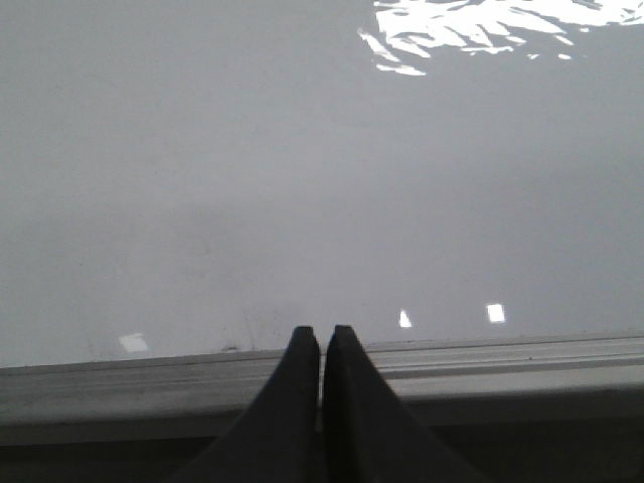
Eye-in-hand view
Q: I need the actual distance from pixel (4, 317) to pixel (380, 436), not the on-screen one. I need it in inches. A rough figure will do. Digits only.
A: 6
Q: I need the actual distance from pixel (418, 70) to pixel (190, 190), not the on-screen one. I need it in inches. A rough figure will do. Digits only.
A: 4
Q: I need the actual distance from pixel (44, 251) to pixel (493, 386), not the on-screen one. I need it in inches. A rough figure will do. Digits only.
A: 7
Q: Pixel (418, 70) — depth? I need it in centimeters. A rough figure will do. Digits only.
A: 19
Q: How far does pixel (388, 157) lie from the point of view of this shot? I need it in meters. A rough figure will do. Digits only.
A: 0.18
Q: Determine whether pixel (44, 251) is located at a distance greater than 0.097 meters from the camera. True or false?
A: True
